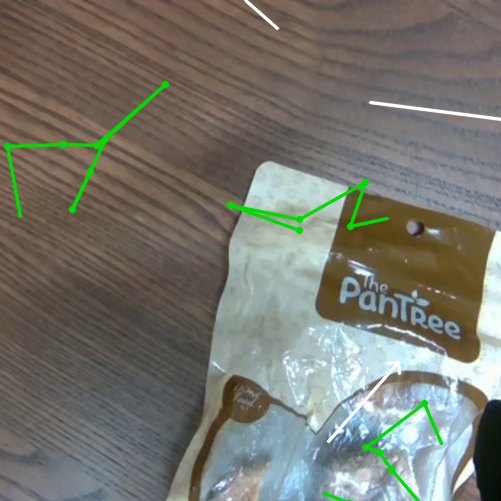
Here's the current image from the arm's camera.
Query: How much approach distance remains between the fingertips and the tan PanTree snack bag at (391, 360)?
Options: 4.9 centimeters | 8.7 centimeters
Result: 8.7 centimeters
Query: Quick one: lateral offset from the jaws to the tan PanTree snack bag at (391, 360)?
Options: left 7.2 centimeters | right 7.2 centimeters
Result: right 7.2 centimeters
